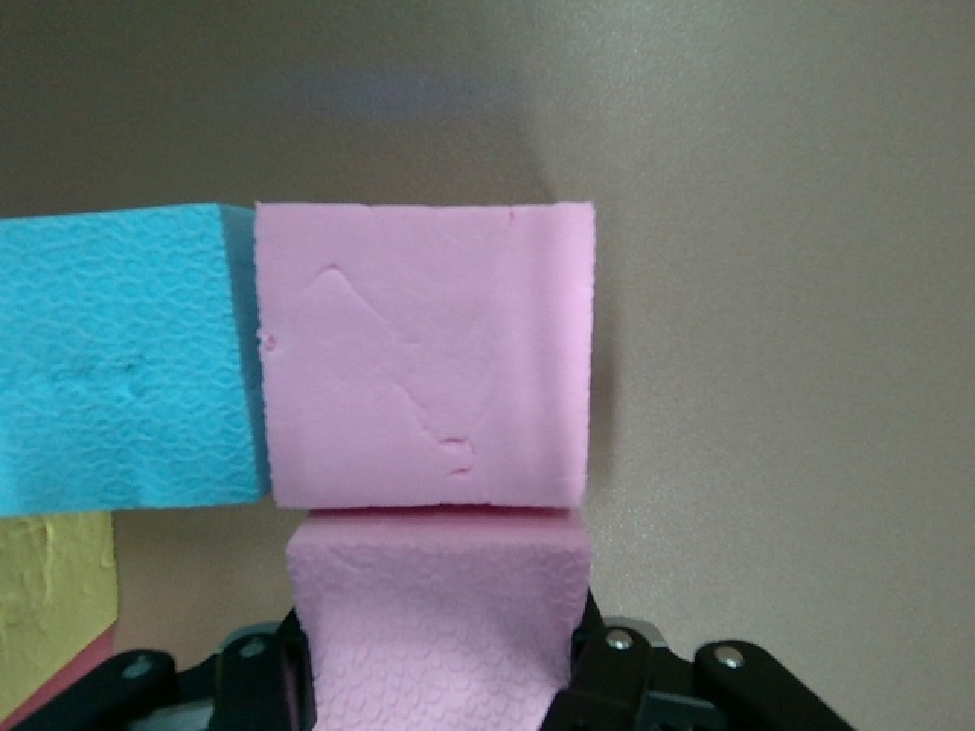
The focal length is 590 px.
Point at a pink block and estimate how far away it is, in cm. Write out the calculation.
Location: (434, 625)
Endpoints: (299, 619), (579, 619)
Apparent span = 579 − 299 = 280 px
True span ≈ 5.7 cm
Depth = focal length × true span ÷ apparent span = 590 × 5.7 ÷ 280 = 12.0 cm
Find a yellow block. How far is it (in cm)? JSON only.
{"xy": [54, 585], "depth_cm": 15.9}
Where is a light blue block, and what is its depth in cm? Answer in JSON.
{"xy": [124, 358], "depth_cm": 11.3}
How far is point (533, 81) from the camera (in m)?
0.162
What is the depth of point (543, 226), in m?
0.108
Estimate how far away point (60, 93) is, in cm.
16.6
